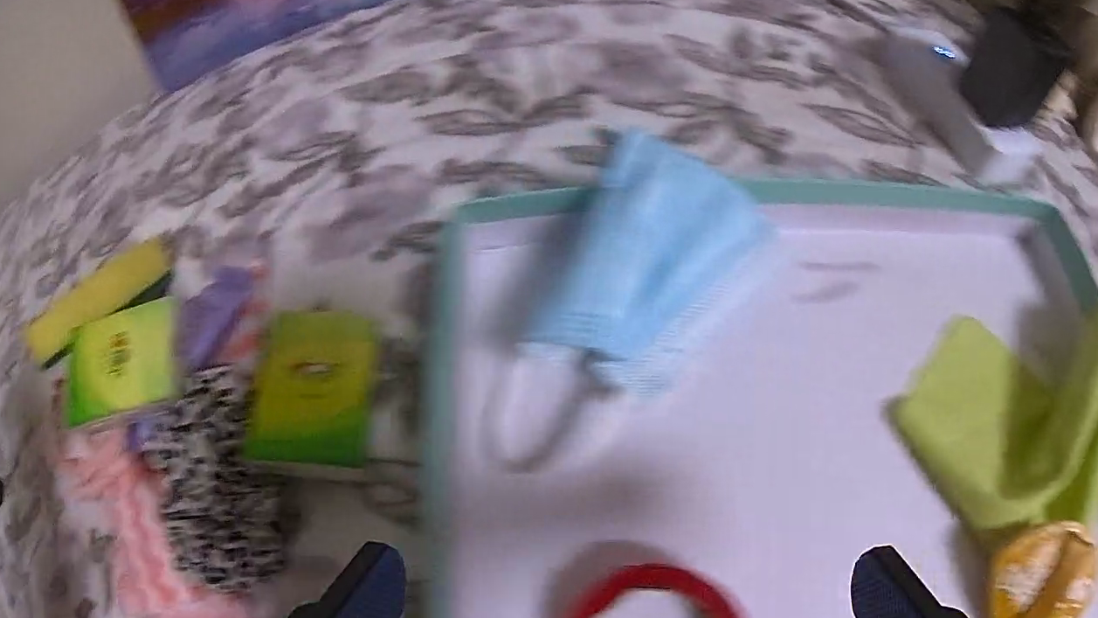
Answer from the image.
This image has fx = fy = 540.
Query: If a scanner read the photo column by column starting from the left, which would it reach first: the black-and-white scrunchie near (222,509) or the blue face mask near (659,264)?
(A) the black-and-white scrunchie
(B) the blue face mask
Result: A
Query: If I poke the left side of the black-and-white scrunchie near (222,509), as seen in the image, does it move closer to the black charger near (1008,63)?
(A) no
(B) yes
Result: B
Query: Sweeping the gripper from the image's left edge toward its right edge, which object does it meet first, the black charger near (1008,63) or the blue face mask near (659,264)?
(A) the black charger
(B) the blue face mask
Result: B
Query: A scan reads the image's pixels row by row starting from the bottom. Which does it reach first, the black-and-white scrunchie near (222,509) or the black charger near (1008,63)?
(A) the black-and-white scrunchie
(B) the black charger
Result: A
